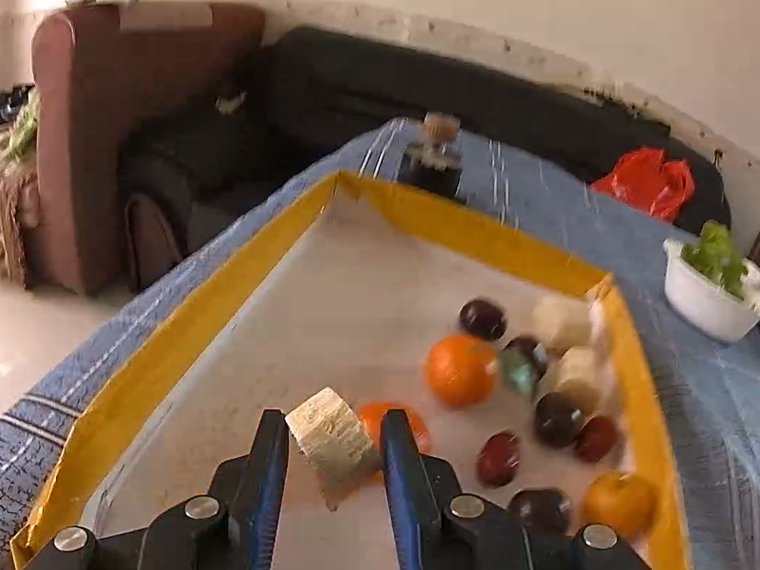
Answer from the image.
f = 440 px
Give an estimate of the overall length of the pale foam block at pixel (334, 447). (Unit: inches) 1
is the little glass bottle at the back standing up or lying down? It's standing upright.
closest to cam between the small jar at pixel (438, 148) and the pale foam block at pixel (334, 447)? pale foam block
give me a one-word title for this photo sorting
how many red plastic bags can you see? There is one red plastic bag.
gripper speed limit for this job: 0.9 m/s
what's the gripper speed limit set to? 0.9 m/s
